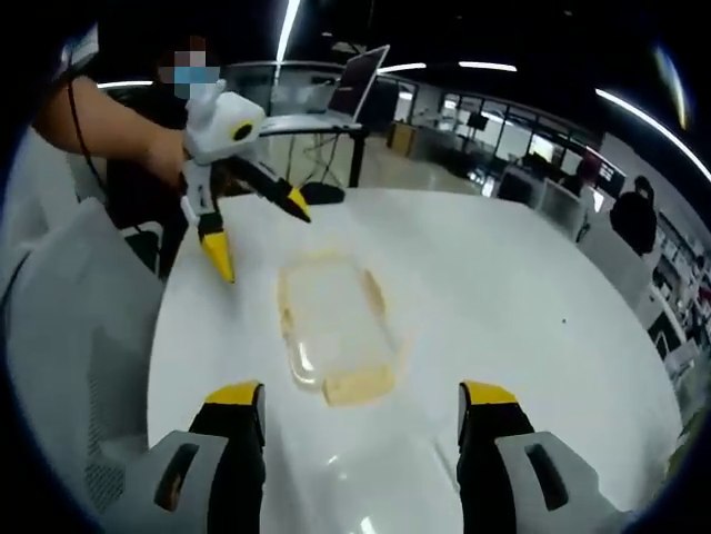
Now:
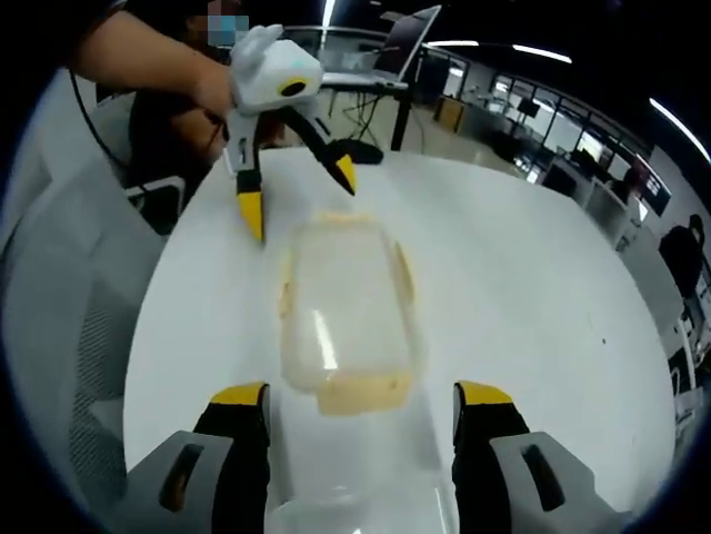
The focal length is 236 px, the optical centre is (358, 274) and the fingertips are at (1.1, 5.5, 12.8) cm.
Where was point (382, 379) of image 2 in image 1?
[373, 372]
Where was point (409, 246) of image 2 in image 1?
[377, 270]
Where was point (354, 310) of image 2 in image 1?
[340, 325]
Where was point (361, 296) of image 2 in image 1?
[343, 314]
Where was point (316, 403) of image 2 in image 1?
[324, 397]
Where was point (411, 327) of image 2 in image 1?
[388, 333]
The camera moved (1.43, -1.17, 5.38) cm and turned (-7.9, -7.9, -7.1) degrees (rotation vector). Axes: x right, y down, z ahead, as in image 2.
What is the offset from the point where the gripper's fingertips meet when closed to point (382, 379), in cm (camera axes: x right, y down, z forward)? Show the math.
In image 1: (373, 372)
Lens distortion: small
With the camera's turn undone = (373, 372) rotated by (7.9, 7.9, 7.1) degrees = (395, 340)
Disparity in y = 340 − 379 = -39 px
Pixels from centre = 340 − 274 = 66 px
Depth = (focal length × move down − pixels from centre × move ahead) ÷ disparity = (236 × (-1.17) − 66 × 5.38) ÷ (-39) = (-276.12 − 355.08) ÷ (-39) = -631.2 ÷ (-39) = 16.2 cm
Right of the camera ≈ 1.8 cm
Down from the camera ≈ 7.8 cm
From the fingertips = (right, down, depth) − fingertips = (1.8, 7.8, 16.2) − (1.1, 5.5, 12.8) = (0.7, 2.3, 3.4) cm
Between the fingers? no
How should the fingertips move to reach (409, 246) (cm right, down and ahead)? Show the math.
In image 1: (377, 270)
Lens distortion: small
With the camera's turn undone = (377, 270) rotated by (7.9, 7.9, 7.1) degrees = (413, 241)
Disparity in y = 241 − 246 = -5 px, too small to triangulate
Depth by eye ≈ 26.3 cm
Right of the camera = (x − centre x) × depth ÷ focal length = (409 − 358) × 26.3 ÷ 236 = 5.7 cm
Down from the camera = (y − centre y) × depth ÷ focal length = (246 − 274) × 26.3 ÷ 236 = -3.1 cm
From the fingertips = (right, down, depth) − fingertips = (5.7, -3.1, 26.3) − (1.1, 5.5, 12.8) = (4.6, -8.6, 13.5) cm
Between the fingers? no
